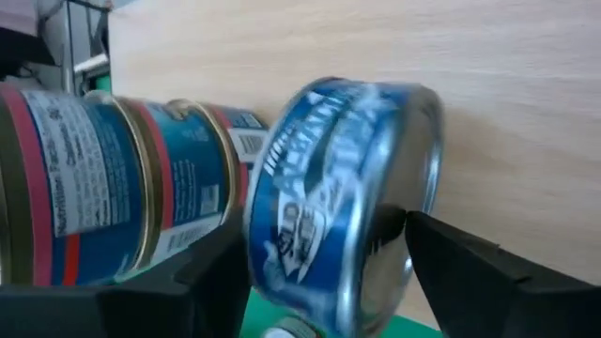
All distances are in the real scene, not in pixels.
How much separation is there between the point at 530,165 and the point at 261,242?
10.1cm

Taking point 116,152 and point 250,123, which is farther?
point 250,123

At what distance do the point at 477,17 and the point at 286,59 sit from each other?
0.096m

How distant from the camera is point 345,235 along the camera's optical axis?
0.235 feet

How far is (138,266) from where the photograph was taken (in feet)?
0.410

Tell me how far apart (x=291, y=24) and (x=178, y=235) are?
0.126 metres

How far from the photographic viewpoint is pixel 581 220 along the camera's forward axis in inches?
4.06

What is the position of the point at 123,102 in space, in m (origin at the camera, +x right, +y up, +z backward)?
(-0.077, 0.029, -0.127)

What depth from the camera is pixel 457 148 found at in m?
0.125

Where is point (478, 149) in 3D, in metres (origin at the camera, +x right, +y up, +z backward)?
(0.069, 0.009, -0.121)

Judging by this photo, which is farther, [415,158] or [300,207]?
[415,158]

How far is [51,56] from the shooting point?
3.229 metres

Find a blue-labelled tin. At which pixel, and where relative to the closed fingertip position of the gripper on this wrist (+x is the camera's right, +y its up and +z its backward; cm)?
(347, 188), offset (0.0, 1.5, 3.7)

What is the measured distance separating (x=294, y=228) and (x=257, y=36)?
14.8cm

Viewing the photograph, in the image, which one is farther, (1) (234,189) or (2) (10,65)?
(2) (10,65)

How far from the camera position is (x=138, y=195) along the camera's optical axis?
0.113 metres

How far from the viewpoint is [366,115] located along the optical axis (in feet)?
0.256

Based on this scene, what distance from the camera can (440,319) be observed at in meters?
0.085
